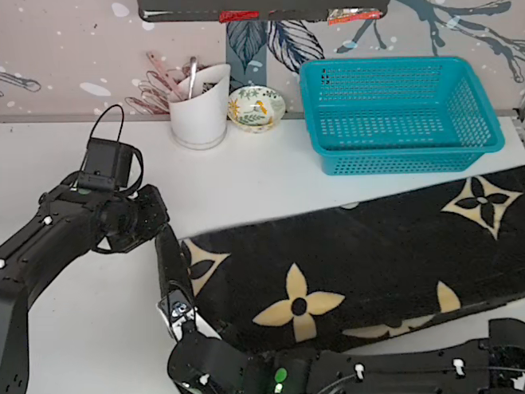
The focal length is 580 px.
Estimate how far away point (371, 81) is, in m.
1.232
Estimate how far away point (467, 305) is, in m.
0.942
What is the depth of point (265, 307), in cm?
92.5
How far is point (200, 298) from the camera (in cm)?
95.2
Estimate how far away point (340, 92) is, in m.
1.236
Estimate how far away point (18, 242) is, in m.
0.575
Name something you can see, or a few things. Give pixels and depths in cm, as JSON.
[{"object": "small patterned bowl", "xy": [252, 108], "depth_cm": 123.5}, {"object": "white utensil cup", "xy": [199, 108], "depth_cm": 109.4}, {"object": "teal plastic basket", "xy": [388, 114], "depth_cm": 124.3}]
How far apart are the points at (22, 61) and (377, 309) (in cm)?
82.8
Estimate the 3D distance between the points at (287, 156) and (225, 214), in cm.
21.5
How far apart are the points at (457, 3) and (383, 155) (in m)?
0.322
